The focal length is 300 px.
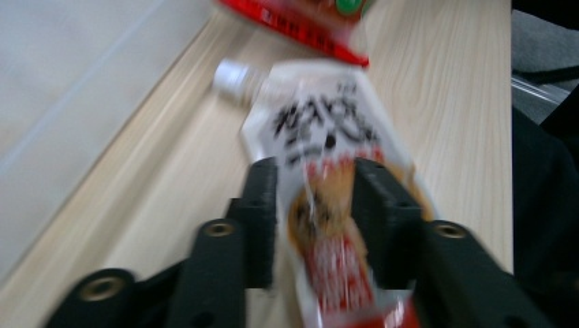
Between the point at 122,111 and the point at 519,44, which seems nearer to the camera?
the point at 122,111

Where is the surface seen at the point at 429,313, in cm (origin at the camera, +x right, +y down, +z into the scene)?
(3.2, 3.4, 6.7)

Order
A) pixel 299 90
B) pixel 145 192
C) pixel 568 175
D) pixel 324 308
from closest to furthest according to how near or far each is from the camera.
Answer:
1. pixel 324 308
2. pixel 145 192
3. pixel 299 90
4. pixel 568 175

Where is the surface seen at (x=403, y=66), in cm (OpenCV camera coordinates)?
(8.1, -7.0, 21.1)

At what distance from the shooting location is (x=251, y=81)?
167 mm

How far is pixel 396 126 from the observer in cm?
18.7

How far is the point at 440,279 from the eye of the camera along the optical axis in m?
0.060

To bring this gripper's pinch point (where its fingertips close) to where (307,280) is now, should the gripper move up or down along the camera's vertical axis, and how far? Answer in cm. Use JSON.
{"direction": "down", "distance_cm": 4.4}

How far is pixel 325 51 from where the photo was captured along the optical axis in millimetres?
189

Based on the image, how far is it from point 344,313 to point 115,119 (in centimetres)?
14.2

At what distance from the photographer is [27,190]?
0.108 metres

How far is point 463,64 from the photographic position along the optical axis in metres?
0.221

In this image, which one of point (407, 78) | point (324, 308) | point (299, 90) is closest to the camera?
point (324, 308)

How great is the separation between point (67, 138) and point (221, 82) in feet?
0.262

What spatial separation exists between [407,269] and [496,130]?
0.550ft

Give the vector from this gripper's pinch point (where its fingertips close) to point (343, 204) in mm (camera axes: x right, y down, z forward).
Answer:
(15, 11, 25)

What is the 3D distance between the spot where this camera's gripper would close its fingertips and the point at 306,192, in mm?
28

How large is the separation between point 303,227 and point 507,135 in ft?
0.519

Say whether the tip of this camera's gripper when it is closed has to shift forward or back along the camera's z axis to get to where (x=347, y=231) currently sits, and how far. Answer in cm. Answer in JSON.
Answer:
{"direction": "forward", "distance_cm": 2.0}

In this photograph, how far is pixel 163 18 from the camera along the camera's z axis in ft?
0.485

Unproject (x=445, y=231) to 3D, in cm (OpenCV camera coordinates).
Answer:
(3.7, 1.6, 7.0)

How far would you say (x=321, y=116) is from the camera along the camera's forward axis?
0.522 feet

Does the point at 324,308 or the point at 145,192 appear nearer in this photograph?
the point at 324,308

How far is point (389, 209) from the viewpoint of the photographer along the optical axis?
74 millimetres

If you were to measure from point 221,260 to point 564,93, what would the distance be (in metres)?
1.558

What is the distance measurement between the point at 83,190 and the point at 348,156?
132 mm

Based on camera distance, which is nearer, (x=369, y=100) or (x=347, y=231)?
(x=347, y=231)
